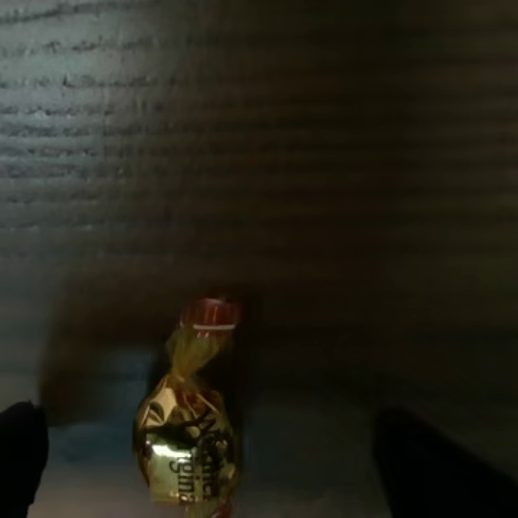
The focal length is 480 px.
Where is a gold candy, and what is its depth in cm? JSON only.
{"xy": [185, 440], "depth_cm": 8.6}
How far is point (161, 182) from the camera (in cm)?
8.2
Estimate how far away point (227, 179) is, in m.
0.081
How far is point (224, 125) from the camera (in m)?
0.079
